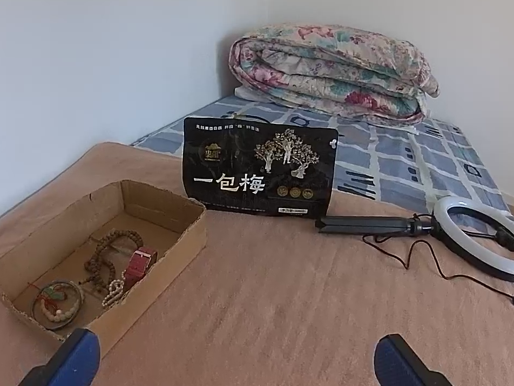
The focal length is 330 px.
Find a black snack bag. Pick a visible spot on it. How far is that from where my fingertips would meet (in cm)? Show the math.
Where the fingertips would meet: at (237, 326), depth ≈ 12.9 cm
Black snack bag: at (241, 165), depth ≈ 50.6 cm
Ahead = object depth - fingertip depth = 50.6 - 12.9 = 37.7 cm
Right of the fingertips ≈ 1.0 cm
Down from the fingertips ≈ -14.3 cm
Straight-line distance = sqrt(ahead^2 + right^2 + down^2) = sqrt(37.7^2 + 1.0^2 + (-14.3)^2) = 40.3 cm
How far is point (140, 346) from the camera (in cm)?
33.1
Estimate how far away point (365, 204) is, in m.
0.575
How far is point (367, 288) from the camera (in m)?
0.411
